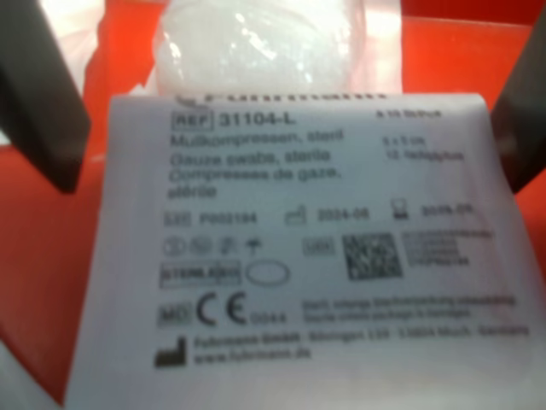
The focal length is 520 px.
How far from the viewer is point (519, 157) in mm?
92

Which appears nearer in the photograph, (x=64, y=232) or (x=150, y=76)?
(x=64, y=232)

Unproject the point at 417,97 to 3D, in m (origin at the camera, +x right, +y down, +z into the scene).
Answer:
(0.028, -0.020, 0.102)

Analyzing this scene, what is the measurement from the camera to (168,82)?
122 mm

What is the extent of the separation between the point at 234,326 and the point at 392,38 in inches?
4.38

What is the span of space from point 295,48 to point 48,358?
0.082 meters

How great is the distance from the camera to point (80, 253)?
0.117 m

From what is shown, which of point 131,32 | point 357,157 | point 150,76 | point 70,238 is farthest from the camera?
point 131,32

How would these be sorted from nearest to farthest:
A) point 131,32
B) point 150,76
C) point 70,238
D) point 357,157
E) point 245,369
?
point 245,369
point 357,157
point 70,238
point 150,76
point 131,32

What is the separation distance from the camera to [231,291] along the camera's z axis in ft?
0.252

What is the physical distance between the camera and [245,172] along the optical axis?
0.090 m

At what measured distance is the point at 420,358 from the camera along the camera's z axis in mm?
73

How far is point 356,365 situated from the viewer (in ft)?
0.236

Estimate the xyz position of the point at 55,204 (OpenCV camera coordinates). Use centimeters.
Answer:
(-5.2, 0.1, 12.5)

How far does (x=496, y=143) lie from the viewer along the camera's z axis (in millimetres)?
99

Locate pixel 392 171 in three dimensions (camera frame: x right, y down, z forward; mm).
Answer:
(21, -5, 91)

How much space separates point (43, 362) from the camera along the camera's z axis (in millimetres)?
102

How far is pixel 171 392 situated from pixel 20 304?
5.7cm

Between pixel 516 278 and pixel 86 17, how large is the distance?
14.6cm

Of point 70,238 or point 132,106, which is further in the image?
point 70,238

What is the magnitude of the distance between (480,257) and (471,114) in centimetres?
3.1

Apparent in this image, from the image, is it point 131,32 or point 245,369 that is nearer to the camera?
point 245,369
